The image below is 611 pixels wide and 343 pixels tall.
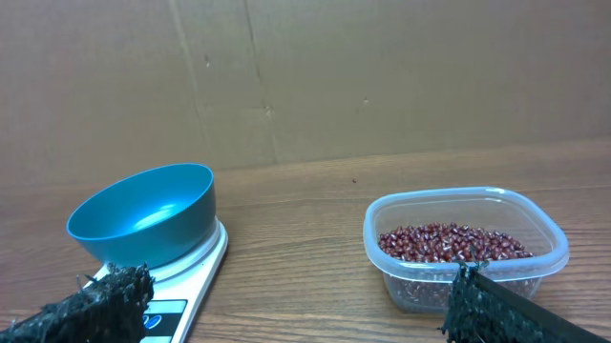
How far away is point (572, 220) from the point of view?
0.362 metres

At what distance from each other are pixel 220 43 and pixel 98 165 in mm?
421

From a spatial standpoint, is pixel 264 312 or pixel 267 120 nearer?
pixel 264 312

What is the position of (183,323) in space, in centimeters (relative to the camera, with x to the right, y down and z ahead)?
(-11.5, 14.8, 29.6)

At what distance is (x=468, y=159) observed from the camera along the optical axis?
0.541 meters

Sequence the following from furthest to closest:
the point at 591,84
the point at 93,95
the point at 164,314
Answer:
the point at 93,95 → the point at 591,84 → the point at 164,314

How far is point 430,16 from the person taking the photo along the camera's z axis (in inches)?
20.02

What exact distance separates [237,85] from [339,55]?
0.202 meters

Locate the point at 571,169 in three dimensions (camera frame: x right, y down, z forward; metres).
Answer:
(0.403, -0.001, 0.461)

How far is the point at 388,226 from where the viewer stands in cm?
33.6

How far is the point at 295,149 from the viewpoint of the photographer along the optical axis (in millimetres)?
640

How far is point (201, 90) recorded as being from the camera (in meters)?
0.613

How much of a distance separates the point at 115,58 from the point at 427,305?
67.9 centimetres

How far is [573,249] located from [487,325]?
34.3 cm

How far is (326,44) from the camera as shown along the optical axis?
549mm

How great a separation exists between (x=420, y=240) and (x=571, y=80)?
0.452 metres

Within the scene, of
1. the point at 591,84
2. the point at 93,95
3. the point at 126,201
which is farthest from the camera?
the point at 93,95

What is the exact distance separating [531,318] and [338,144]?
1.853 ft

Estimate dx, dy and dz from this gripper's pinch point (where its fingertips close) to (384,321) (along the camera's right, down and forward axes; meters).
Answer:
(0.075, 0.105, 0.190)

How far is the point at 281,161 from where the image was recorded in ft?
2.152

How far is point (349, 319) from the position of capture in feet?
0.959

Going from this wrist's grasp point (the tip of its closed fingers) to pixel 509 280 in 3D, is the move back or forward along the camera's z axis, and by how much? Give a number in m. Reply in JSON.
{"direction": "forward", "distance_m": 0.134}

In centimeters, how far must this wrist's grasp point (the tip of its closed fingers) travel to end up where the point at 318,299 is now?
24.6

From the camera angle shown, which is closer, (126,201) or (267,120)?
(126,201)

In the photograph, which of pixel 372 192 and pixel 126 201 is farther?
pixel 372 192

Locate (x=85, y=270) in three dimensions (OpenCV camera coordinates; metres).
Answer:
(-0.304, 0.140, 0.428)

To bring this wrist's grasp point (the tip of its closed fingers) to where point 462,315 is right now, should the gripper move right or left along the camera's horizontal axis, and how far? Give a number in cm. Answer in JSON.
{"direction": "right", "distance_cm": 4.7}
